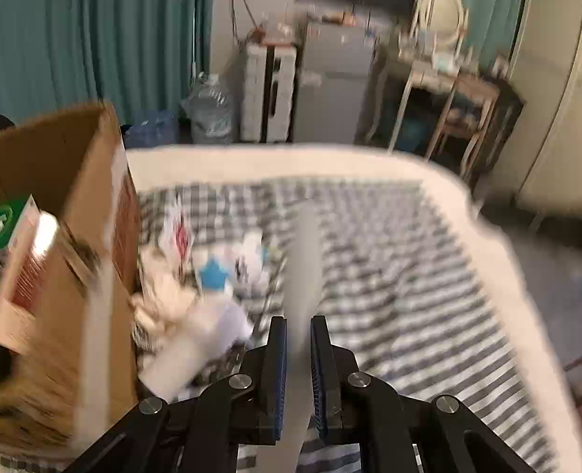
depth reading for the checked sheet located at 400,258: 32.2 cm
measured distance the point at 503,250 to the checked sheet located at 400,258: 19.4 cm
further back: the point at 503,250 or the point at 352,430: The point at 503,250
measured distance the point at 352,430 to the point at 331,207: 30.7 cm
